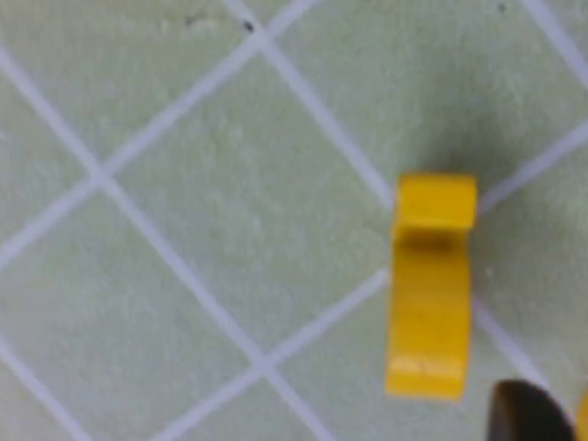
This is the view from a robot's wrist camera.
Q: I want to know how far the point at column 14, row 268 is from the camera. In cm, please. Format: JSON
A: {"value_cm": 17.1}
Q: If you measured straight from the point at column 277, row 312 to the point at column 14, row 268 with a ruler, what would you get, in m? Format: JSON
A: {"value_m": 0.051}
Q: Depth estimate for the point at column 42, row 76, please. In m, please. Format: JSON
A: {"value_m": 0.160}
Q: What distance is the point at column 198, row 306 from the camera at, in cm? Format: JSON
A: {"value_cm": 16.9}
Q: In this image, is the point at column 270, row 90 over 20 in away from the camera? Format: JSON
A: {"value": false}
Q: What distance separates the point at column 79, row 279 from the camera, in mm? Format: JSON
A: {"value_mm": 170}
